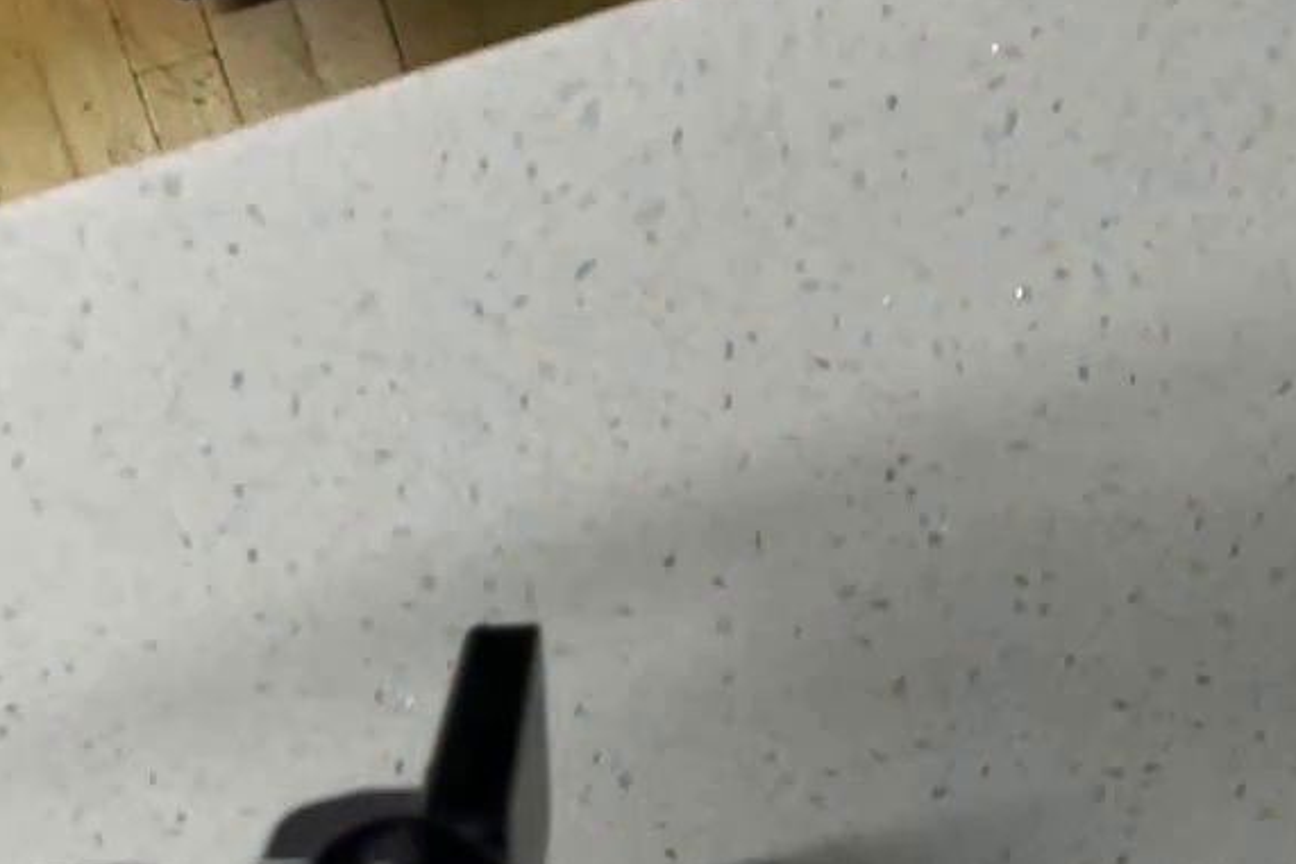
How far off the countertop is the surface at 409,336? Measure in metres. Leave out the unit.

0.000

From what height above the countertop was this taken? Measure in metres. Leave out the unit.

0.296

